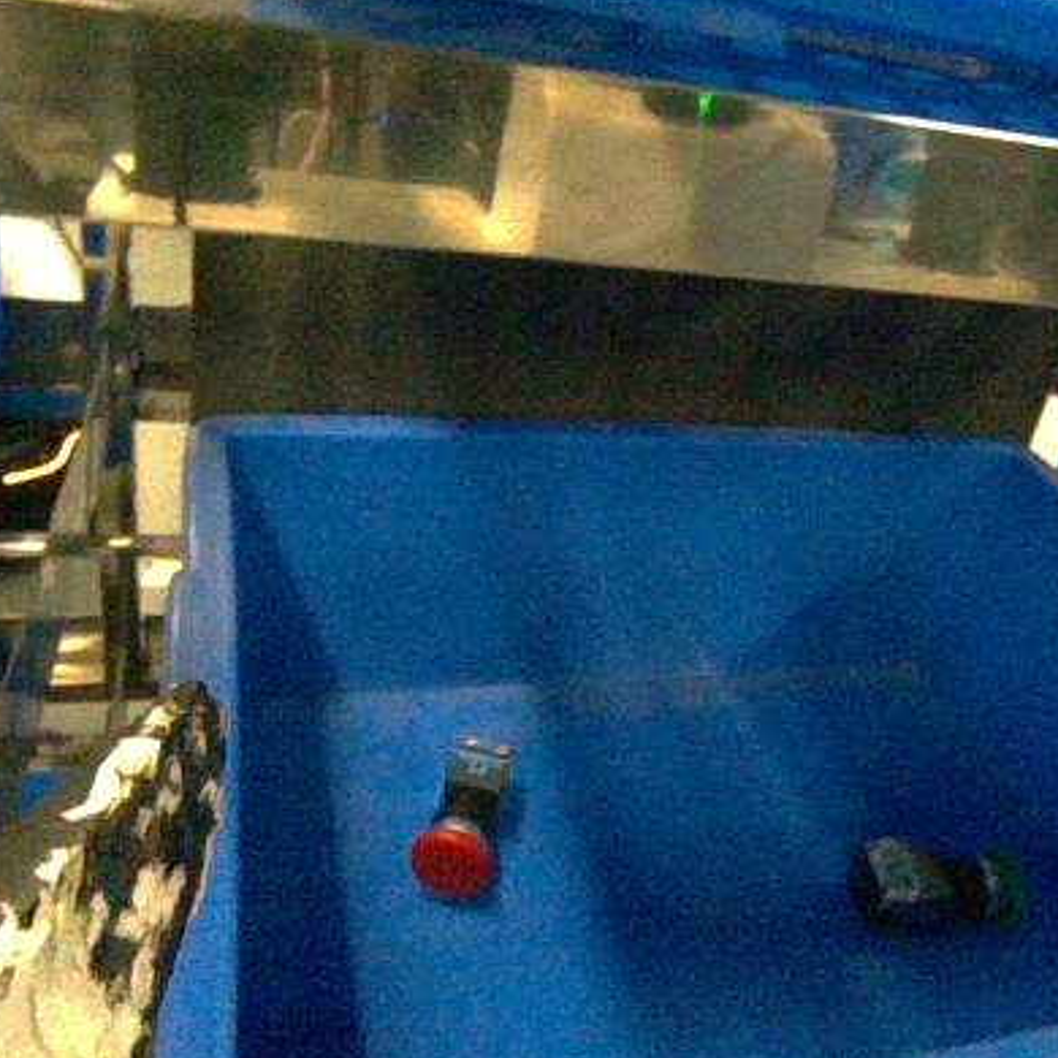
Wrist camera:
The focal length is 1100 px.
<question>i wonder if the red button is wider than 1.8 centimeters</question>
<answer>Yes</answer>
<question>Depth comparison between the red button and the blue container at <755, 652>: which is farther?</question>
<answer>I'd go with the blue container.</answer>
